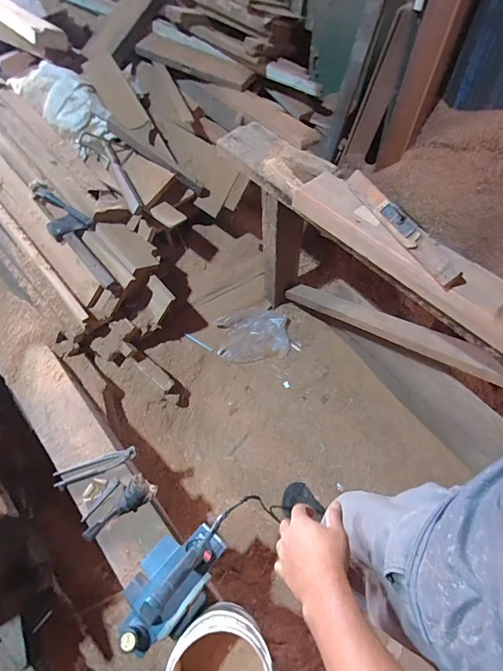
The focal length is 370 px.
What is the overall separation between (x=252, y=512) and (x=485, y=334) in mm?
872

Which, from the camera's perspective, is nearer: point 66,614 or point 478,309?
point 478,309

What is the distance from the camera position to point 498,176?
3.330 ft

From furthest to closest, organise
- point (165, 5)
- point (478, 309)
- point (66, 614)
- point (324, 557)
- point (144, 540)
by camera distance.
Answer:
point (165, 5), point (66, 614), point (144, 540), point (478, 309), point (324, 557)

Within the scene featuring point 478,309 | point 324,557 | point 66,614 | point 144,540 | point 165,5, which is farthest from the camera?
point 165,5

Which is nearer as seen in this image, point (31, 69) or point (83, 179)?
point (83, 179)

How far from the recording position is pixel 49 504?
114.0cm

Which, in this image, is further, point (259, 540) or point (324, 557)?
point (259, 540)

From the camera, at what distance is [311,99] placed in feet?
4.302

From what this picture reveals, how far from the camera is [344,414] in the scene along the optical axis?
1300 millimetres

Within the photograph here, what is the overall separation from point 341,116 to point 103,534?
1527mm

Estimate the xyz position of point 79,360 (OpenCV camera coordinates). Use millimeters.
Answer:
(-529, 77, 1137)

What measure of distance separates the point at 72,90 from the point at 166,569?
1362mm

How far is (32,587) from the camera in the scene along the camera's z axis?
2.944 ft

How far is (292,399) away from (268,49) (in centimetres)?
117.1

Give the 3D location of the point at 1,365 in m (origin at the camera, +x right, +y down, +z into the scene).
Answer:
(-0.719, 0.086, 1.064)

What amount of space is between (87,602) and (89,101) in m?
1.517

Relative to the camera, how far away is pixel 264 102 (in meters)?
1.271

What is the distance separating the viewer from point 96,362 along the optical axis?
1194mm

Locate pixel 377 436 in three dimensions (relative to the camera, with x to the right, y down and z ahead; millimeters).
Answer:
(427, 342, 1254)

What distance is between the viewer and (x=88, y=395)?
1.085 metres

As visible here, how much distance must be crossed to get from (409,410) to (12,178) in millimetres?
1435

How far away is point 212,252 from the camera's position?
1.439 m
